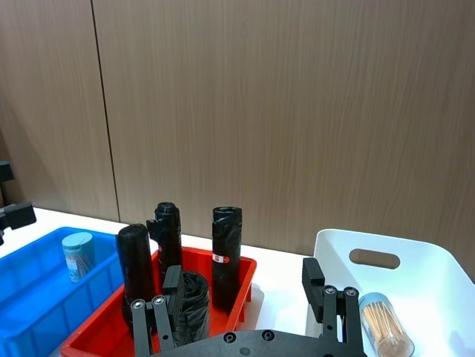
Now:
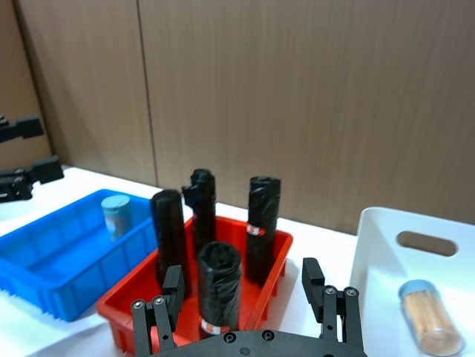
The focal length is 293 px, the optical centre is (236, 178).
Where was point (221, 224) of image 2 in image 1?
[187, 254]
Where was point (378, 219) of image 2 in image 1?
[332, 240]
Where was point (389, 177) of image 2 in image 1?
[338, 200]
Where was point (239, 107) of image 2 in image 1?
[199, 142]
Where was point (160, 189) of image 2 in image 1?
[125, 224]
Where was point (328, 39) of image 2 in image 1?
[276, 81]
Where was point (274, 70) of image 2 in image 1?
[230, 107]
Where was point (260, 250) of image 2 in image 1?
[225, 277]
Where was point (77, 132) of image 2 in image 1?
[32, 170]
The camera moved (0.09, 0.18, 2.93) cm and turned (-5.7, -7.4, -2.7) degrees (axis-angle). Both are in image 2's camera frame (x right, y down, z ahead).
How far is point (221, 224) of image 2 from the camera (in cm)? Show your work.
Same point in image 1: (187, 254)
Lens distortion: small
Corrected for the turn = (187, 254) rotated by (5.7, 7.4, 2.7) degrees = (223, 221)
Parallax in y = 221 − 224 = -3 px, too small to triangulate
Depth by eye ≈ 50.9 cm
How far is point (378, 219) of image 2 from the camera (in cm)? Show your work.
Same point in image 1: (332, 240)
Lens distortion: small
Corrected for the turn = (332, 240) rotated by (5.7, 7.4, 2.7) degrees = (371, 218)
Parallax in x = 371 − 378 = -7 px, too small to triangulate
Depth by eye ≈ 45.7 cm
